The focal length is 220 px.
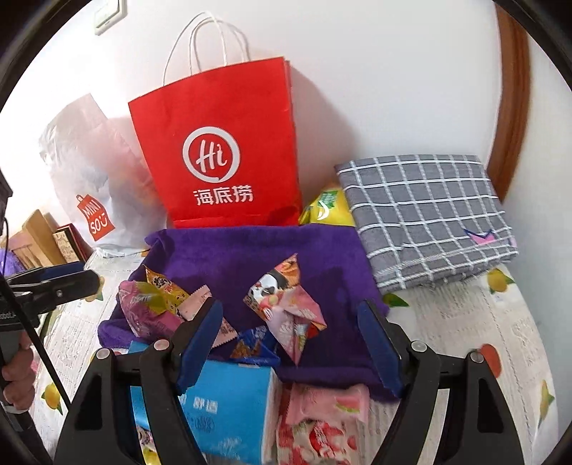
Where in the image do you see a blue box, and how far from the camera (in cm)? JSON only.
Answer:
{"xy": [229, 404], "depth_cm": 13.0}

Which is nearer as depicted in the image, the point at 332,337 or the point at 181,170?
the point at 332,337

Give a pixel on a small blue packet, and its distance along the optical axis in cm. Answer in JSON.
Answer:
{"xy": [252, 345], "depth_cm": 18.7}

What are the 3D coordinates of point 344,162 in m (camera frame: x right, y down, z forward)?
(0.099, -0.147, 0.376)

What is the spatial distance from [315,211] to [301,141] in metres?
0.130

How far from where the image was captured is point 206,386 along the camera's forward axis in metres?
0.141

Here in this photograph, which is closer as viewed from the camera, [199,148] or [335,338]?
[335,338]

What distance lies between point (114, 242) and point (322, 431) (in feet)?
1.454

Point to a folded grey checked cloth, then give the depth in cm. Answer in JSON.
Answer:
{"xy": [422, 215], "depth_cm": 30.3}

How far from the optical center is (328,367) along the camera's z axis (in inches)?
7.44

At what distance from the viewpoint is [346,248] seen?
0.960 feet

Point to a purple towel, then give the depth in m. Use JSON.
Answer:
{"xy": [250, 258], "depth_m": 0.328}

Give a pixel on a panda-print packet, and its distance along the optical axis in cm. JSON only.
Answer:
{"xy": [286, 304], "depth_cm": 18.1}

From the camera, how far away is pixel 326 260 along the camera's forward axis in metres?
0.302

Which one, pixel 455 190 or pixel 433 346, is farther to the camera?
pixel 455 190

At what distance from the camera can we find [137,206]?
31.3 cm

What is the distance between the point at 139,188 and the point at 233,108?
22.4 cm

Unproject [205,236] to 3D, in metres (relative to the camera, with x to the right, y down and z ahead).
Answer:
(-0.139, -0.012, 0.342)

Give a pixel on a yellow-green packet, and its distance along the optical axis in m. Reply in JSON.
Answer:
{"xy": [325, 209], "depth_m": 0.334}

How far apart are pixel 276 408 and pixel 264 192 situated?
0.265 metres

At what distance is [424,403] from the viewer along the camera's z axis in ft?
0.138

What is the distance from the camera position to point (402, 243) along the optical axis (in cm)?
27.1

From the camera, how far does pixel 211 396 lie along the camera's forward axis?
0.135m
